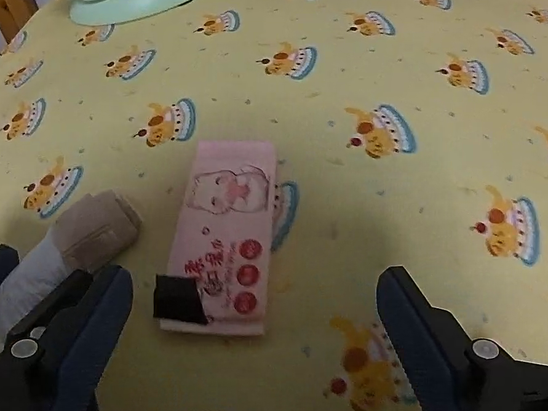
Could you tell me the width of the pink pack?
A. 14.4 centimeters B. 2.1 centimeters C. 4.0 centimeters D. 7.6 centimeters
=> C. 4.0 centimeters
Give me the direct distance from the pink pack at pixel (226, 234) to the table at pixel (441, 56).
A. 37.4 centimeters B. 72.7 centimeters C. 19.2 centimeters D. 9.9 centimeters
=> C. 19.2 centimeters
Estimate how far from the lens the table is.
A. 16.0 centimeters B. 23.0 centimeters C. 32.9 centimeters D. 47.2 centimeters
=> B. 23.0 centimeters
